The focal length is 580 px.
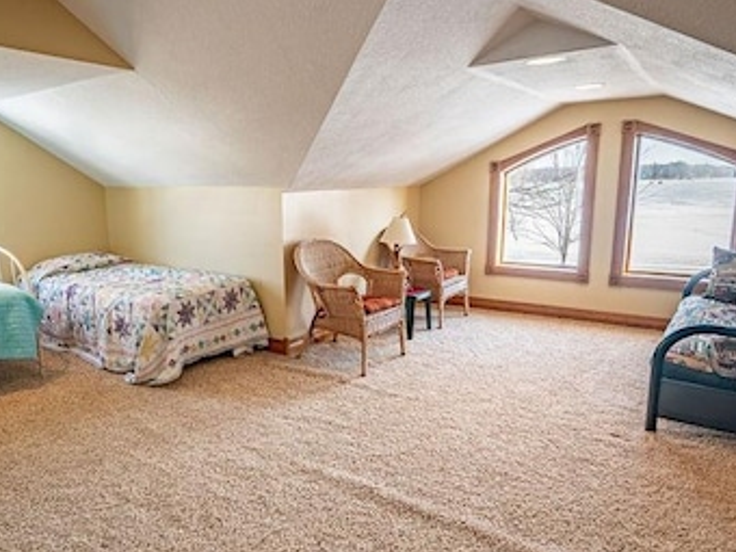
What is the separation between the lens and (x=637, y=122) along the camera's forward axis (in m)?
5.15

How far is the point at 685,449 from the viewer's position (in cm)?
301

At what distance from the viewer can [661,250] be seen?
5350mm

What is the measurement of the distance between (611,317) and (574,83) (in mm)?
2147

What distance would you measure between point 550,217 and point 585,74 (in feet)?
6.34

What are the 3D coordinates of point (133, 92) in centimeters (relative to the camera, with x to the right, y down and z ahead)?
(-153, -119, 355)

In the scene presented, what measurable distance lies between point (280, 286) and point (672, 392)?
2416 millimetres

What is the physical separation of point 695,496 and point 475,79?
102 inches

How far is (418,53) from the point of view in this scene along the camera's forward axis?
10.4ft

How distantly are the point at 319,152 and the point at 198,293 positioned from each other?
1256 mm

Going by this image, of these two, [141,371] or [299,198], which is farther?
[299,198]

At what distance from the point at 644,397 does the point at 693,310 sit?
2.64 ft

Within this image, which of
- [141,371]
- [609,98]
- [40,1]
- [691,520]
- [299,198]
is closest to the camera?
[691,520]

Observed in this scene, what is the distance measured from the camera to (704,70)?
289 centimetres

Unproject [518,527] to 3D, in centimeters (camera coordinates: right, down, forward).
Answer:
(53, 93, 227)

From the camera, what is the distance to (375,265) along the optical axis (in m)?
5.42

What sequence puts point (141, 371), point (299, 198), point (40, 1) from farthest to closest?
point (299, 198) > point (141, 371) > point (40, 1)

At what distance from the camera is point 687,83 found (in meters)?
3.61

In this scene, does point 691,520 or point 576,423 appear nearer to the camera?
point 691,520

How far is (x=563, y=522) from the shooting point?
2319 millimetres

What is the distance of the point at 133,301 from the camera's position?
3.64 m

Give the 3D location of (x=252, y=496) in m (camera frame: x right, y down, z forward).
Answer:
(-0.49, 0.92, 2.33)

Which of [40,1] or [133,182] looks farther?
[133,182]
